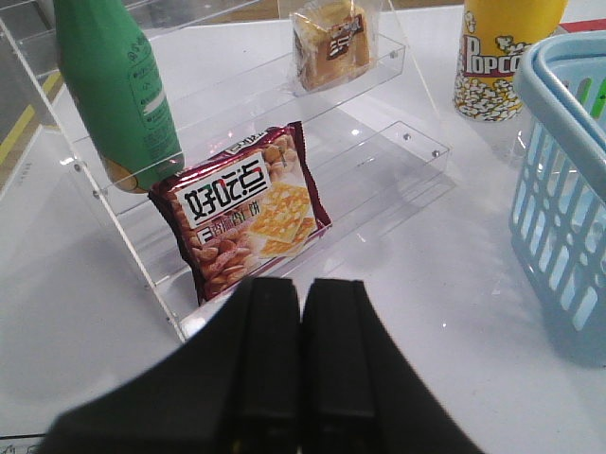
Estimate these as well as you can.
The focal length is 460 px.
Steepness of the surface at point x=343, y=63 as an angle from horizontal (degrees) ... 84 deg
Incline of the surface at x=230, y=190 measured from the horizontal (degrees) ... 68 deg
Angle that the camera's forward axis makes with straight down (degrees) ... 42 deg
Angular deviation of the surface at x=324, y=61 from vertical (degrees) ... 0 deg
